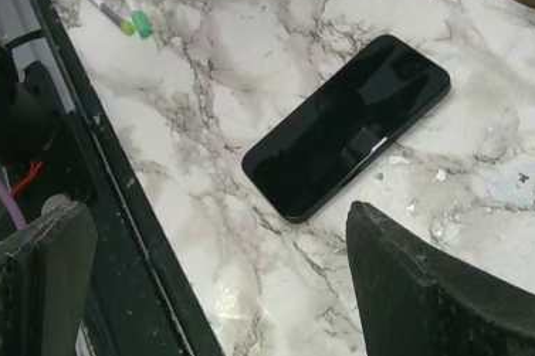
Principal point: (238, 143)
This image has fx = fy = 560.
in camera coordinates (x right, y down, z forward), what is the position of the black phone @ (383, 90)? use centimeters.
[10.0, -3.7, 38.4]

